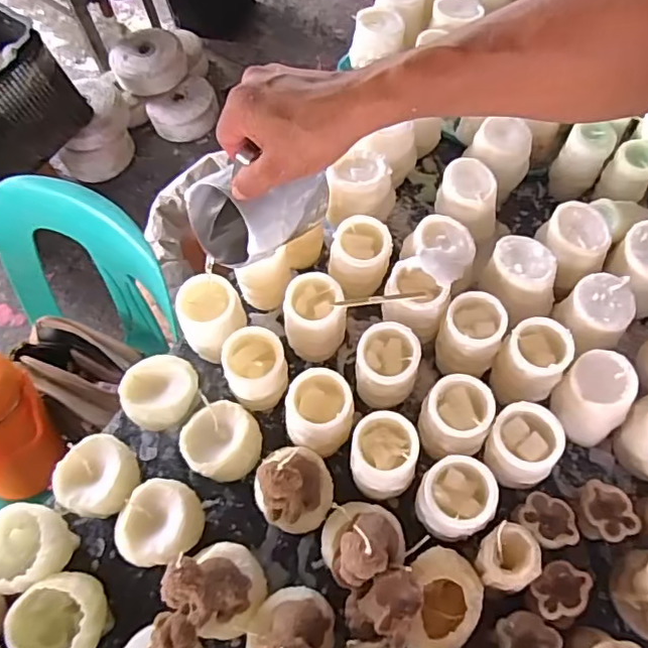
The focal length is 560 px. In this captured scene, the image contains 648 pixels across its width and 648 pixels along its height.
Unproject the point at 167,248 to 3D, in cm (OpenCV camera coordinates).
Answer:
(-25.9, -12.9, 94.5)

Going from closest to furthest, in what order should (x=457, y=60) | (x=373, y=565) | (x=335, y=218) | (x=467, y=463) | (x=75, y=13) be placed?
(x=457, y=60)
(x=373, y=565)
(x=467, y=463)
(x=335, y=218)
(x=75, y=13)

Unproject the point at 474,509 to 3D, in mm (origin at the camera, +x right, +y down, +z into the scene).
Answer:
(130, 158, 493)

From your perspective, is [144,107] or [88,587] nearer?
[88,587]

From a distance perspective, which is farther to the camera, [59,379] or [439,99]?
[59,379]

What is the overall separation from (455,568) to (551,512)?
0.346ft

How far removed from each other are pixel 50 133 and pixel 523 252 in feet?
4.19

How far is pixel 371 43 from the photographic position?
28.38 inches

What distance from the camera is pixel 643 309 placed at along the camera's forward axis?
1.978 ft

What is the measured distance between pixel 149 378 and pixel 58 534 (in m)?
0.16

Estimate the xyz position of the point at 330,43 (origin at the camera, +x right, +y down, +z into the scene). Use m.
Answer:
(0.022, -0.916, 1.781)

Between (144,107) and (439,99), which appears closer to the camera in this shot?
(439,99)

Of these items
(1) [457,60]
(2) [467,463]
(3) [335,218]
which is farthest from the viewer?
(3) [335,218]

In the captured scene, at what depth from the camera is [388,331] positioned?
0.55 m

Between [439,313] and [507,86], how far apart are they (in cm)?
24.4

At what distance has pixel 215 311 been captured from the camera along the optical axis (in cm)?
56.9

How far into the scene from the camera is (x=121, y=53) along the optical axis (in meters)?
1.56

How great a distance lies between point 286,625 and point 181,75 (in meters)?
1.54

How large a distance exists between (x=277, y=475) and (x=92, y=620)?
8.07 inches

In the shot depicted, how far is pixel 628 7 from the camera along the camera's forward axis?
0.33 metres

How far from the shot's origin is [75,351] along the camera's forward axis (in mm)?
941

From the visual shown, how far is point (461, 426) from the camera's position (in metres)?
0.51

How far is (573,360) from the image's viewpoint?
0.53 meters
